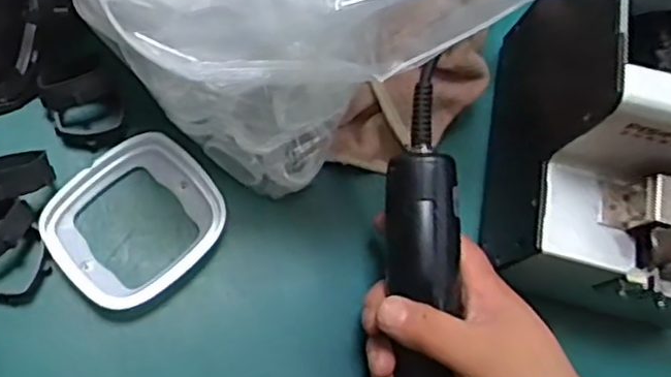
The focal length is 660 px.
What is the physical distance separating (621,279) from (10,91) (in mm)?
379

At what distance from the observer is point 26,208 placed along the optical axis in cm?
37.9

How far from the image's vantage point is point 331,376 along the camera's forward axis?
407 millimetres

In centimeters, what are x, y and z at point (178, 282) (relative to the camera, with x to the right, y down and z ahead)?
(-10.1, 5.9, 40.8)

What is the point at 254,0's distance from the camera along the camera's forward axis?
317 millimetres

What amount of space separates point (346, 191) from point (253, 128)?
0.086 m

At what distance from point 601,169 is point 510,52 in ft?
0.440

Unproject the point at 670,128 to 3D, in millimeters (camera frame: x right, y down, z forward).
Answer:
(152, -30, 352)

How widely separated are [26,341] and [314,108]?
225mm

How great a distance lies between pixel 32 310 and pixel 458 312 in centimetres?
24.7

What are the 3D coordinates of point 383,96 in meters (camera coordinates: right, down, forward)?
(0.027, -0.061, 0.445)

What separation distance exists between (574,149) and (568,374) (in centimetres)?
11.5

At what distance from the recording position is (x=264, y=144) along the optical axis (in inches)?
15.61

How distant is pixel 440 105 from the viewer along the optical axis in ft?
1.480

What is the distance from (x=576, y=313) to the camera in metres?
0.464

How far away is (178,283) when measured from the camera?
16.07 inches

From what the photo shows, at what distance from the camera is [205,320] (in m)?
0.412

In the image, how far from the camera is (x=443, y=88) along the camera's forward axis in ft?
1.479
